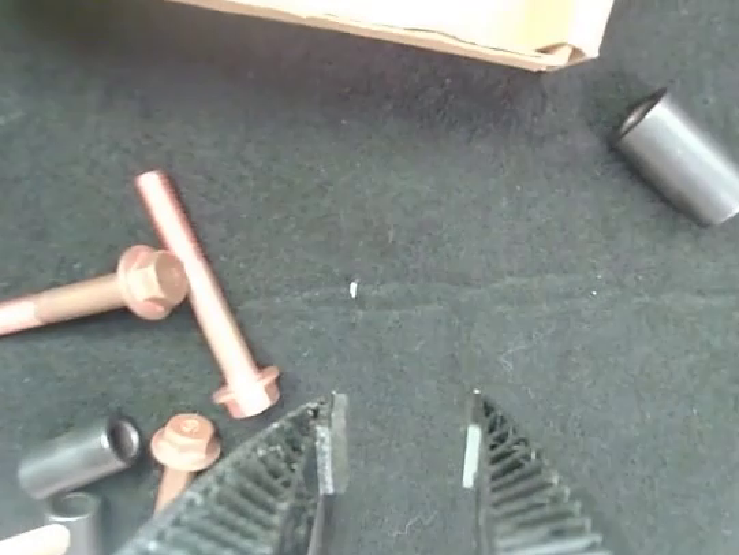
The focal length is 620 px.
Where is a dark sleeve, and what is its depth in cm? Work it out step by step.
Location: (685, 157)
Endpoints: (631, 111), (735, 215)
Size in pixels = √((735 - 631)² + (215 - 111)²) = 147 px
Actual size ≈ 3.9 cm
Depth = focal length · actual size / size in pixels = 620 · 3.9 / 147 = 16.4 cm
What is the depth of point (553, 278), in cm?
18.5
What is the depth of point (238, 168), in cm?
18.8
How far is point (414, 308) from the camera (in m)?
0.19
